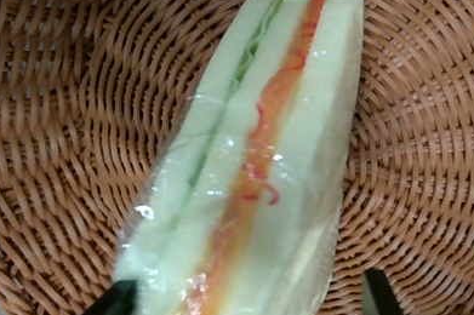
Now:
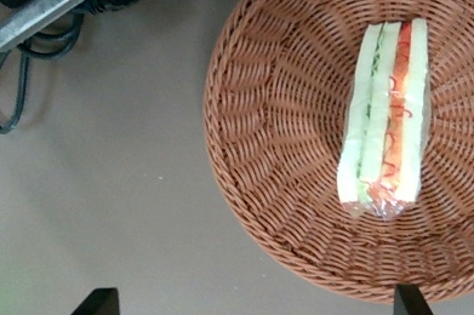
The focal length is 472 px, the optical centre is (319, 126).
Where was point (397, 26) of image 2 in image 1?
out of view
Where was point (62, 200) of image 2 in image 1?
out of view
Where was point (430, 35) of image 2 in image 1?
[376, 12]
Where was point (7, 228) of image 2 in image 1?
out of view
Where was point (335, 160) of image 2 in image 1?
hidden
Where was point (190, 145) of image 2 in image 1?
out of view
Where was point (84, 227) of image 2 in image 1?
out of view
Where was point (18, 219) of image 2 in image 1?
out of view
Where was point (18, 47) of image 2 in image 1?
out of view
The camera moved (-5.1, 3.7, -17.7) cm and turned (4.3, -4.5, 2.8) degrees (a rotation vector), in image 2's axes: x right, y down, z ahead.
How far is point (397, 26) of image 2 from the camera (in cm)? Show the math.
Match in image 1: out of view, so can't triangulate
Depth by eye: about 35.8 cm
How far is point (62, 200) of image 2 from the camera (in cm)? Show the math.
Match in image 1: out of view, so can't triangulate
Depth by eye: about 49.6 cm
